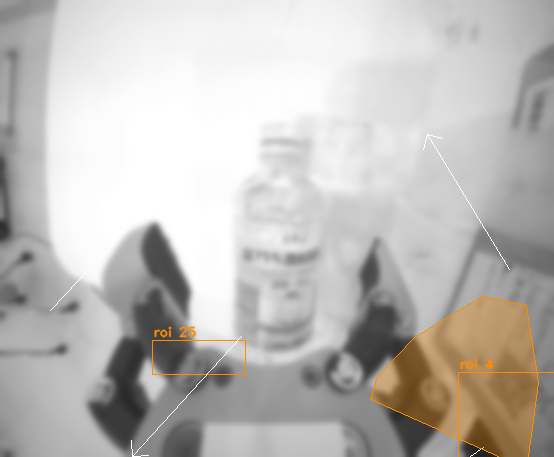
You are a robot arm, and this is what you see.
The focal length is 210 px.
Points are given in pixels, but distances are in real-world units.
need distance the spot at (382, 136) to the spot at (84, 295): 160.9 cm
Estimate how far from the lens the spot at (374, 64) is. 14.6 cm
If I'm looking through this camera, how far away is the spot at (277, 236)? 12.8 cm
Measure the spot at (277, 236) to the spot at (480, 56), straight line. 19.5 cm
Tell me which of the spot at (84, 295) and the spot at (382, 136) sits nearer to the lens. the spot at (382, 136)
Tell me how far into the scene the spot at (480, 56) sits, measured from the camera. 12.7 cm
